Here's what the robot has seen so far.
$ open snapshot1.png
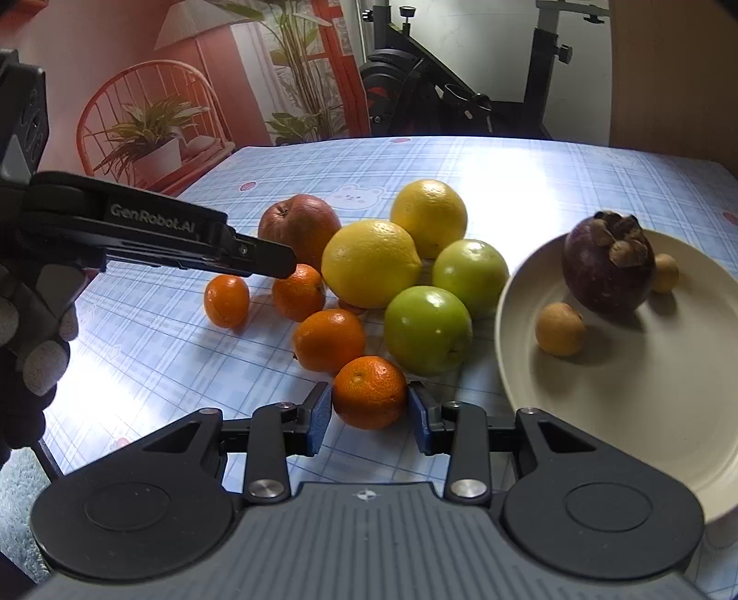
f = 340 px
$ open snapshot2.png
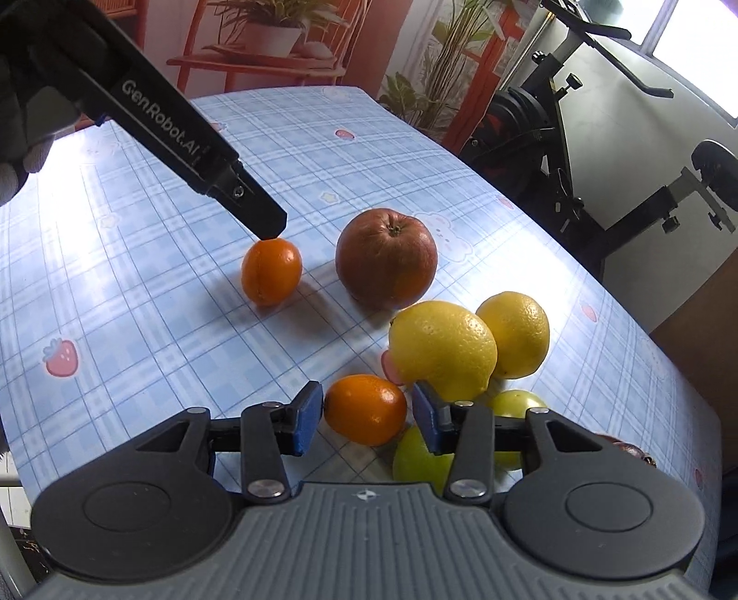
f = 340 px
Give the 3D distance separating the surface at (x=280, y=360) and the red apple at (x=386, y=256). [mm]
Approximately 84 millimetres
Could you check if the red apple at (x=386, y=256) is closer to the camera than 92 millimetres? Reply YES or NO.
NO
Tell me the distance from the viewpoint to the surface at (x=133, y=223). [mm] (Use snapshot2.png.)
Approximately 216 millimetres
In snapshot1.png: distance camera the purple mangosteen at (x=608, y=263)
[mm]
Approximately 142 millimetres
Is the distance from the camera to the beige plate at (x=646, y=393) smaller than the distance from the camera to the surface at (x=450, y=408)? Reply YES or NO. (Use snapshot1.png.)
NO
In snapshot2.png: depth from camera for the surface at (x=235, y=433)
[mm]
Approximately 86 millimetres
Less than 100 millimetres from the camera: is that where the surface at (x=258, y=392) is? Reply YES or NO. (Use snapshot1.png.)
NO
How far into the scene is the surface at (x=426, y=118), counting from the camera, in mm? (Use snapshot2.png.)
Approximately 979 millimetres
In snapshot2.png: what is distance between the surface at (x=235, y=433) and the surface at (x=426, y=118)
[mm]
Approximately 1116 millimetres
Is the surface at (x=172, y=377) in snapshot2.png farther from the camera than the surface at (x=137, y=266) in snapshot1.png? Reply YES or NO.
NO
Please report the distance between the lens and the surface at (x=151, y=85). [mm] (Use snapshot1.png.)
Approximately 645 millimetres
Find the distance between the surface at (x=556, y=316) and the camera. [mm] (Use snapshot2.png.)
Approximately 295 millimetres
